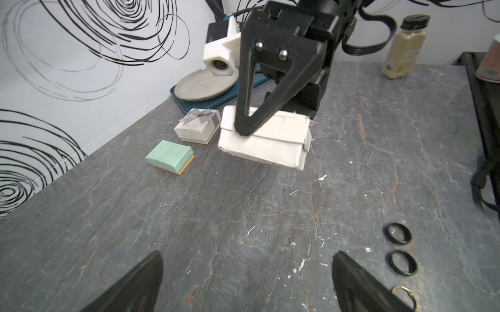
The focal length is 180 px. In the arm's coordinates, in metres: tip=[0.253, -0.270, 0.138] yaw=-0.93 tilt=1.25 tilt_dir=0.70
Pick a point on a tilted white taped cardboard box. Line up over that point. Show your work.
Tilted white taped cardboard box: at (270, 145)
Spot straight below the gripper: (271, 298)
Offset right in the picture ~ 0.019 m
Offset up in the picture ~ 0.072 m
Picture right, in the arm's axes = (cos(yaw), sin(yaw)) = (cos(-0.93), sin(-0.93)) = (0.598, -0.802)
Picture up, in the arm's axes = (-sin(yaw), cos(yaw)) = (0.802, 0.598)
Move = offset right * picture right + offset up * picture up = 0.019 * (0.598, -0.802) + 0.072 * (0.802, 0.598) = (0.069, 0.028) m
New position = tip + move = (0.253, -0.270) + (0.069, 0.028) = (0.322, -0.242) m
Distance to move = sqrt(0.069**2 + 0.028**2) = 0.074 m
Lined up already (within 0.02 m)? 0.074 >= 0.02, so no
